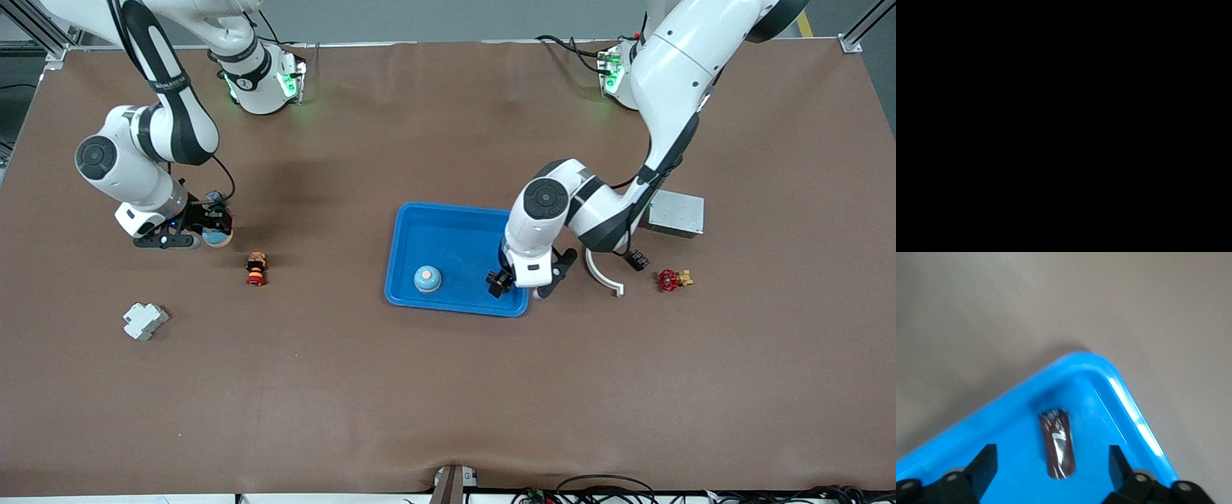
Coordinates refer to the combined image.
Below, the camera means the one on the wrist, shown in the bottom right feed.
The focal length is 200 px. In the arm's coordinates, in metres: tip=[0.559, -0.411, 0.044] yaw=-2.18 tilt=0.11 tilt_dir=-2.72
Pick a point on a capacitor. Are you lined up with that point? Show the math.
Capacitor: pixel (1057, 443)
Going straight down, the gripper lands at: (1051, 444)
Gap right in the image ≈ 0.006 m
Gap up in the image ≈ 0.000 m
Image right, in the arm's axes = (cos(yaw), sin(yaw)) = (cos(-2.18), sin(-2.18)) = (-0.572, -0.820)
Image up, in the arm's axes = (-sin(yaw), cos(yaw)) = (0.820, -0.572)
Move = gap right × image right + gap up × image up = 0.006 × (-0.572, -0.820) + 0.000 × (0.820, -0.572) = (-0.003, -0.005) m
Goal = tip + move = (0.559, -0.411) + (-0.003, -0.005) = (0.556, -0.416) m
Distance to move = √((-0.003)² + (-0.005)²) = 0.006 m
Lined up (within 0.02 m)? 0.006 < 0.02, so yes
